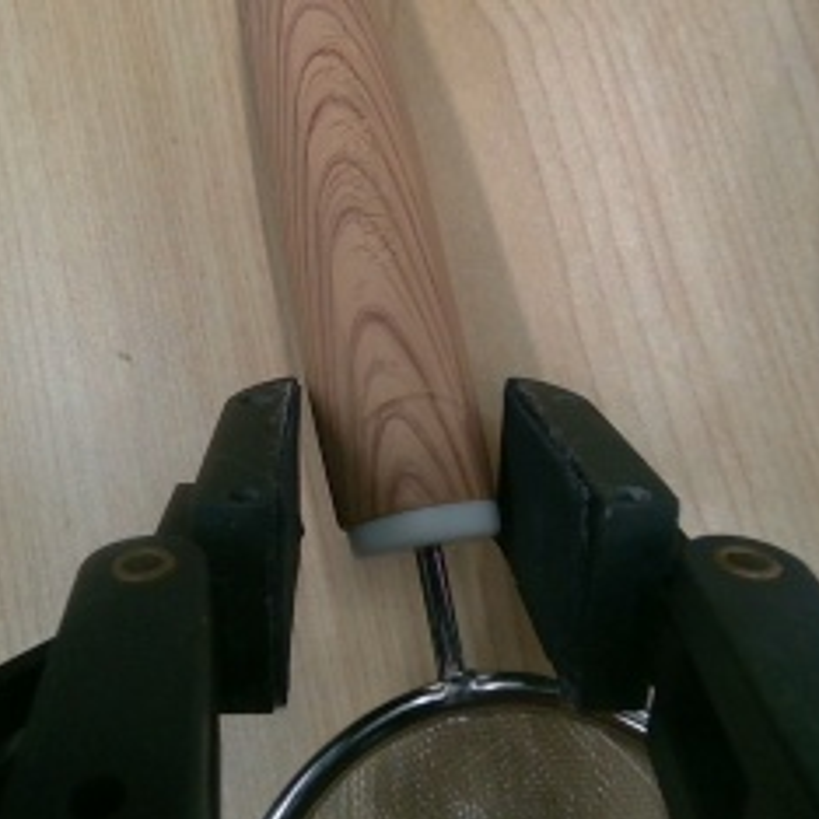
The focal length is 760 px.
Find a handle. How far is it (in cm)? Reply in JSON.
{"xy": [362, 250], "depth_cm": 10.9}
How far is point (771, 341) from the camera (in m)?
0.113
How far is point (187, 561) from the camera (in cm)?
6.9
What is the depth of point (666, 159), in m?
0.118
